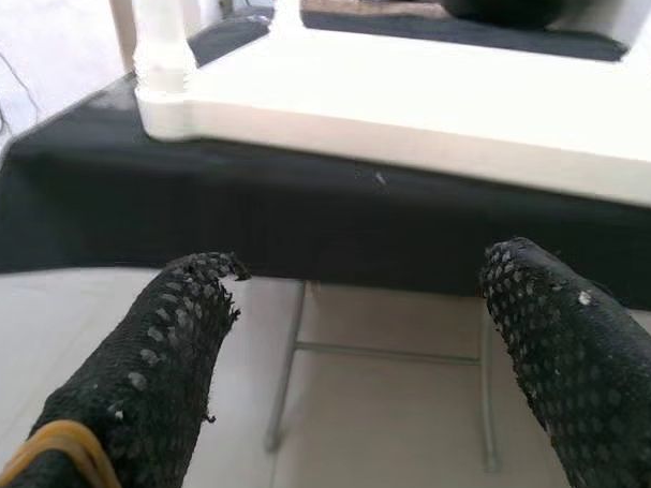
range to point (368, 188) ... 32.3 cm
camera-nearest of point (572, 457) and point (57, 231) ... Point (572, 457)
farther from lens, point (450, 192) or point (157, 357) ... Point (450, 192)
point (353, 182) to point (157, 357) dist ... 27.1 cm
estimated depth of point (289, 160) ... 33.8 cm
